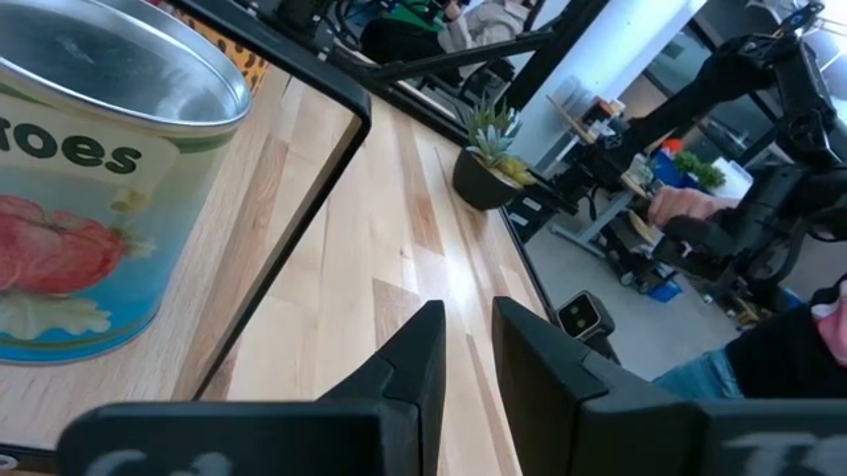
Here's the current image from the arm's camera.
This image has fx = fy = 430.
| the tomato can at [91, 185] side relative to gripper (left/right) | Left. |
